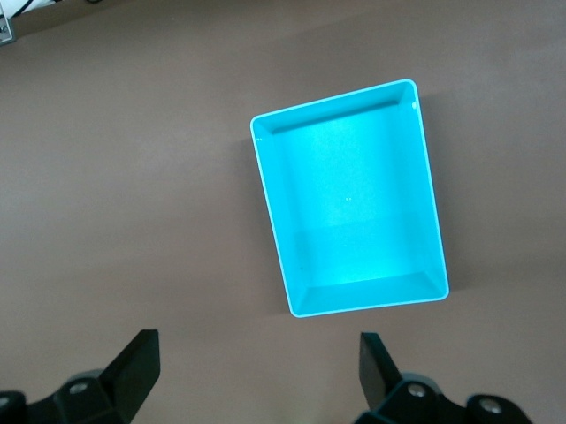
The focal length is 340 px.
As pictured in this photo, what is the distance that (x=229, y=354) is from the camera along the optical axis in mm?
702

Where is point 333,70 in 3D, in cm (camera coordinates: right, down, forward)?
(8.4, -24.7, 58.7)

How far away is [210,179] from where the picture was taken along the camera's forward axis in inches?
25.80

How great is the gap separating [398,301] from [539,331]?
0.934ft

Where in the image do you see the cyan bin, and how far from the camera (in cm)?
[354, 203], 61.4 cm

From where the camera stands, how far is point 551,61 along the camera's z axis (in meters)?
0.53

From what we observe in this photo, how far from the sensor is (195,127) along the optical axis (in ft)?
2.12

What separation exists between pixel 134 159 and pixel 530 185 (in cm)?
71.5

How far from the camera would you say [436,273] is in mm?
535

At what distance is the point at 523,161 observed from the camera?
1.820 ft

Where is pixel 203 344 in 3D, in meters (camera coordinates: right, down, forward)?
(-0.169, 0.274, 0.709)

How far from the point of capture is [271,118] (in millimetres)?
538

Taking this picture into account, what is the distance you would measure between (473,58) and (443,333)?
0.47 m

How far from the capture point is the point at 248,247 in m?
0.66

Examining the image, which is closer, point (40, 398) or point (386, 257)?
point (386, 257)

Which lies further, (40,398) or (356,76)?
(40,398)

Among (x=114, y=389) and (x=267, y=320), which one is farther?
(x=267, y=320)

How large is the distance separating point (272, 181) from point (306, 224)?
0.11 metres
